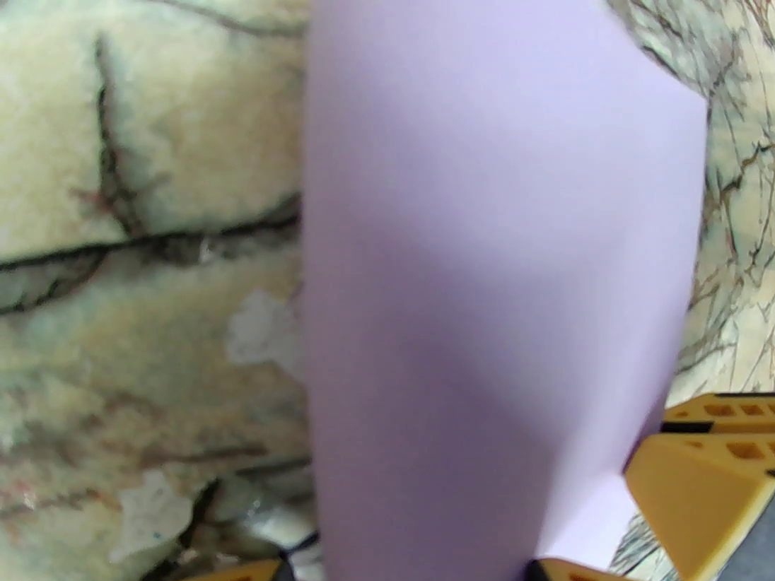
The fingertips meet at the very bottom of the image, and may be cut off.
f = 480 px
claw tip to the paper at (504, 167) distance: 8 cm
